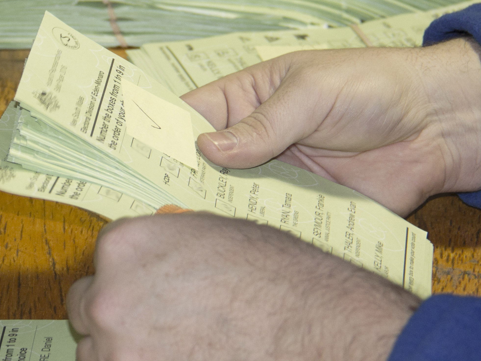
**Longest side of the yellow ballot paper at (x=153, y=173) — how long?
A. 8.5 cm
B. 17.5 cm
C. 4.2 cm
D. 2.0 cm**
B.

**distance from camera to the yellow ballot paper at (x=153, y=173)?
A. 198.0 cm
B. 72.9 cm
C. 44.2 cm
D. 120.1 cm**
C.

